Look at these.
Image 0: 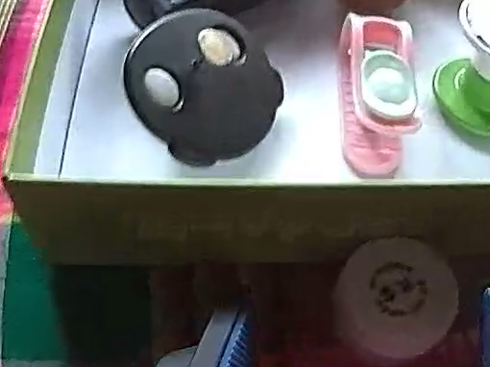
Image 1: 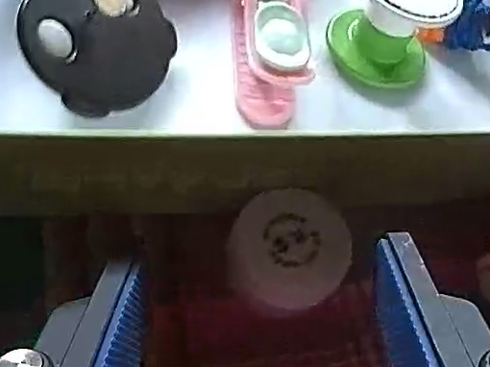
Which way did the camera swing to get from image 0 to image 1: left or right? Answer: right
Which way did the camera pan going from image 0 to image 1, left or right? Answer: right
